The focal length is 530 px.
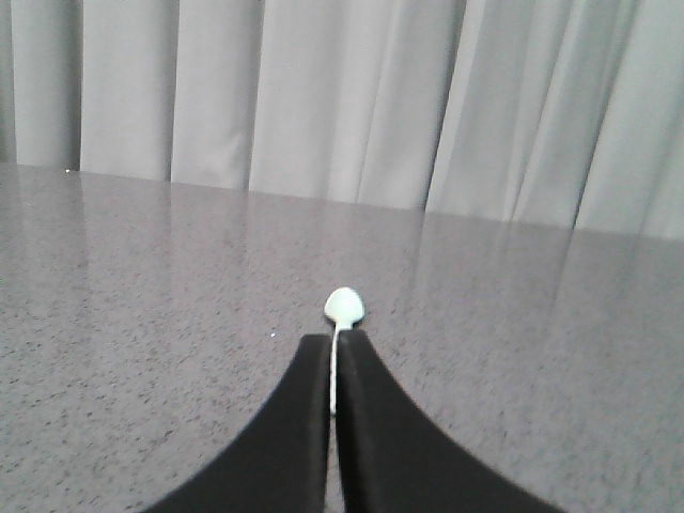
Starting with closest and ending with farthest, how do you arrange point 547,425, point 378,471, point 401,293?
point 378,471 < point 547,425 < point 401,293

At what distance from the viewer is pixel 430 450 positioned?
7.4cm

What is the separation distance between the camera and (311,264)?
55.3cm

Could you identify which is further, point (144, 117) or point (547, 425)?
point (144, 117)

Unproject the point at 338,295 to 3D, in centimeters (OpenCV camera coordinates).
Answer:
(0.8, 5.2, 45.5)

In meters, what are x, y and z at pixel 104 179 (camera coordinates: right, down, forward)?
(-0.326, -0.081, 0.784)

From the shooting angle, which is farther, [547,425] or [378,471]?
[547,425]

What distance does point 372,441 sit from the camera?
7.6 centimetres

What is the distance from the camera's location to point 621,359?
0.432 metres

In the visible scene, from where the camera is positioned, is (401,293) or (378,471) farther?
(401,293)

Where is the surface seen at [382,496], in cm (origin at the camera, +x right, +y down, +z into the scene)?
(0.6, 3.0, 6.3)

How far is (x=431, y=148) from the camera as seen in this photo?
0.790m

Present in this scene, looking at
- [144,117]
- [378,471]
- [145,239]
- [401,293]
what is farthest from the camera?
[144,117]

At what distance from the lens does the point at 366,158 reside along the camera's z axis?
2.604 ft

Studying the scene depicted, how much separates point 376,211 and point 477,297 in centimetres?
28.8

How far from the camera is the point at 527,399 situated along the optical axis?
364 millimetres

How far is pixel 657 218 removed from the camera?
818 millimetres

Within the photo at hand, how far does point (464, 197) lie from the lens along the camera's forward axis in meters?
0.808

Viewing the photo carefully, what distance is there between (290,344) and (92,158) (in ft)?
1.859

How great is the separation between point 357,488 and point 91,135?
2.714 ft

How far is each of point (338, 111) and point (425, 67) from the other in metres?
0.137

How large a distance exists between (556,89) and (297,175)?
0.385 meters

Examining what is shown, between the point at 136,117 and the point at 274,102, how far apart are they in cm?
20.5
